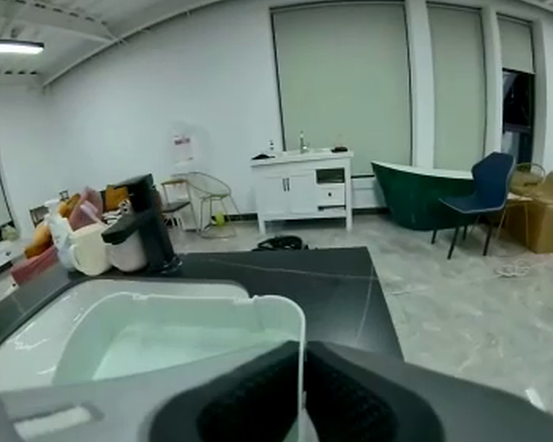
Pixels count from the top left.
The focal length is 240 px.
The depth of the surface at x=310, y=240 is 2.28 metres.
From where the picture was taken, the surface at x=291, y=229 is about 2.60 metres away.
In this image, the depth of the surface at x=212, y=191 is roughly 3.04 metres.
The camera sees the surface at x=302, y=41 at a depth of 2.42 metres.
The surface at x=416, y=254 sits 1.73 metres from the camera.
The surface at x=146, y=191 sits 0.41 metres from the camera.
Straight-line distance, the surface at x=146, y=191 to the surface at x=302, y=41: 2.92 metres.
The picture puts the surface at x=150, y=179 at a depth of 0.42 metres.
